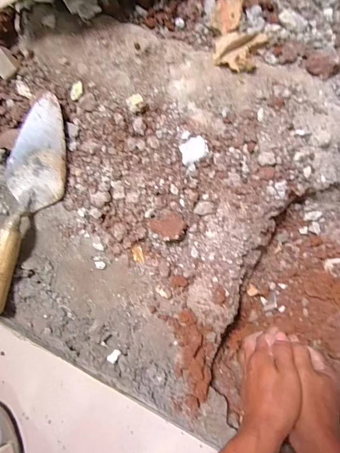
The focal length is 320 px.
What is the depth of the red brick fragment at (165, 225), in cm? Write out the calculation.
Edges: (149, 226), (187, 226)
Real size ~ 4.9 cm
Apparent size = 187 - 149 = 38 px
Distance from the camera = focal length * real size / apparent size = 320 * 4.9 / 38 = 41.3 cm
